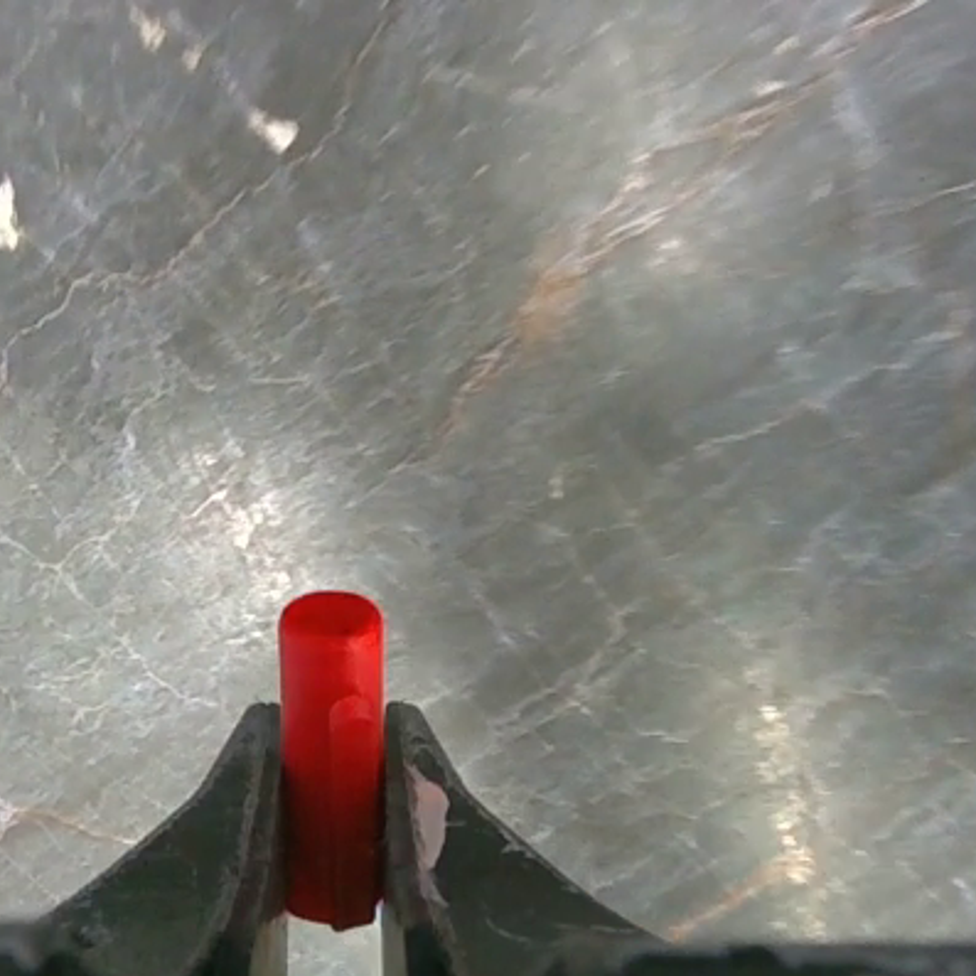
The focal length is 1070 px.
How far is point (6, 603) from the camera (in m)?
0.209
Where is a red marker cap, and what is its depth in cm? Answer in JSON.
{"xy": [330, 633], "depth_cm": 10.4}
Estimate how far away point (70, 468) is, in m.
0.198
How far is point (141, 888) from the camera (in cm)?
8.7
